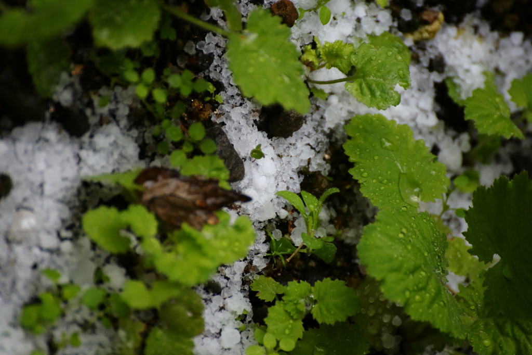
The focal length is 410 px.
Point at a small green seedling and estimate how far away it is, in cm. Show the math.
Pixel: (311, 223)
Edge pixels: (302, 191), (326, 262)
Apparent size = sqrt((326 - 302)^2 + (262 - 191)^2) = 75 px
Actual size ≈ 2.9 cm
Depth = focal length * actual size / apparent size = 410 * 2.9 / 75 = 15.9 cm
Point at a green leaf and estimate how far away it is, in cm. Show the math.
Pixel: (412, 266)
Edge pixels: (378, 212), (459, 338)
Apparent size = sqrt((459 - 378)^2 + (338 - 212)^2) = 150 px
Actual size ≈ 5.0 cm
Depth = focal length * actual size / apparent size = 410 * 5.0 / 150 = 13.7 cm
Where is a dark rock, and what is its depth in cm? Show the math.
Pixel: (227, 153)
Edge pixels: (213, 126), (240, 179)
Apparent size = sqrt((240 - 213)^2 + (179 - 126)^2) = 59 px
Actual size ≈ 2.2 cm
Depth = focal length * actual size / apparent size = 410 * 2.2 / 59 = 15.3 cm
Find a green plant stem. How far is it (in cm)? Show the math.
Pixel: (331, 81)
Edge pixels: (306, 80), (354, 79)
Apparent size = sqrt((354 - 306)^2 + (80 - 79)^2) = 48 px
Actual size ≈ 1.9 cm
Depth = focal length * actual size / apparent size = 410 * 1.9 / 48 = 16.2 cm
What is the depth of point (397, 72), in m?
0.166
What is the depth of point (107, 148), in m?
0.140
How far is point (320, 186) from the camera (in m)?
0.175
